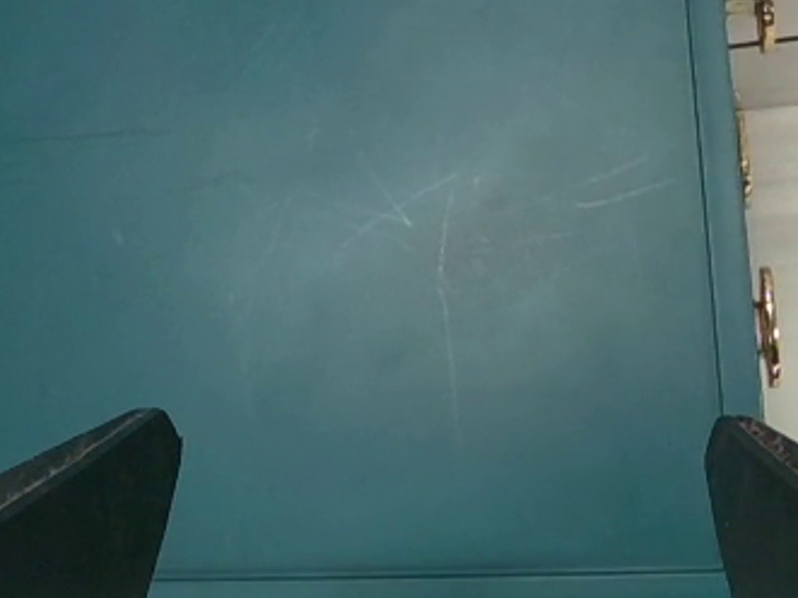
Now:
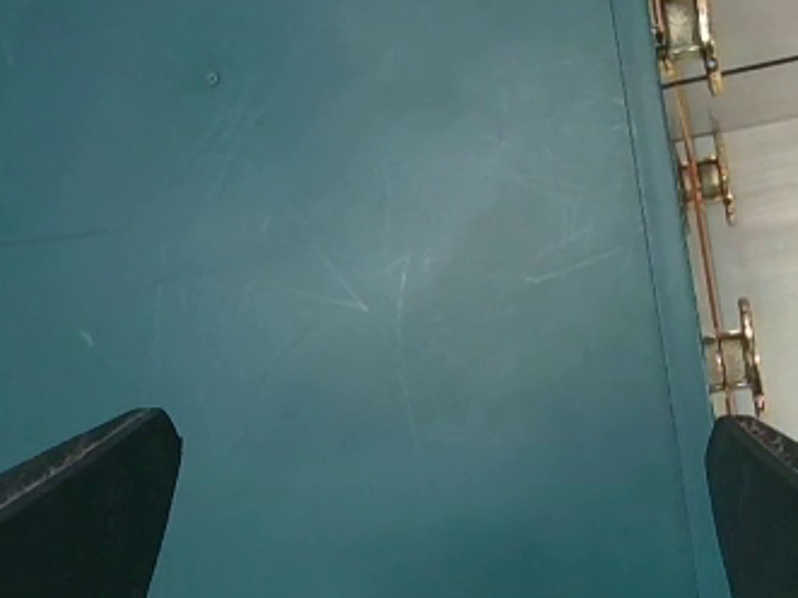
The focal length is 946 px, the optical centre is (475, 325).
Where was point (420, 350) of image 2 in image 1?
[463, 268]
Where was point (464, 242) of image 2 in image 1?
[515, 164]
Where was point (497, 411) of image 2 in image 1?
[538, 332]
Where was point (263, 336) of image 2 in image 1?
[302, 246]
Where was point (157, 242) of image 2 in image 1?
[198, 146]
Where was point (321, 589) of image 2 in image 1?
[344, 500]
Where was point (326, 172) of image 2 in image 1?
[379, 88]
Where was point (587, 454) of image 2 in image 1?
[626, 379]
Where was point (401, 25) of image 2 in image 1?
out of view
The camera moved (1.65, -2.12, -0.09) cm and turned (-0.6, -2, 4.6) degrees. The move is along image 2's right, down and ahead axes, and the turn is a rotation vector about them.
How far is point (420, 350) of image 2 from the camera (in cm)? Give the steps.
In image 1: (463, 268)
Lens distortion: small
Without the rotation = (463, 268) rotated by (0.6, 2, -4.6) degrees = (491, 258)
Disparity in y = 258 - 350 = -92 px
Pixels from centre = 258 - 325 = -67 px
Depth = (focal length * move down - pixels from centre * move ahead) / disparity = (946 * (-2.12) - (-67) * (-0.09)) / (-92) = (-2005.52 - 6.03) / (-92) = -2011.55 / (-92) = 21.9 cm
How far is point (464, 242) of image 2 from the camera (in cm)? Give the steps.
In image 1: (515, 164)
Lens distortion: small
Without the rotation = (515, 164) rotated by (0.6, 2, -4.6) degrees = (535, 149)
Disparity in y = 149 - 242 = -93 px
Pixels from centre = 149 - 325 = -176 px
Depth = (focal length * move down - pixels from centre * move ahead) / disparity = (946 * (-2.12) - (-176) * (-0.09)) / (-93) = (-2005.52 - 15.84) / (-93) = -2021.36 / (-93) = 21.7 cm
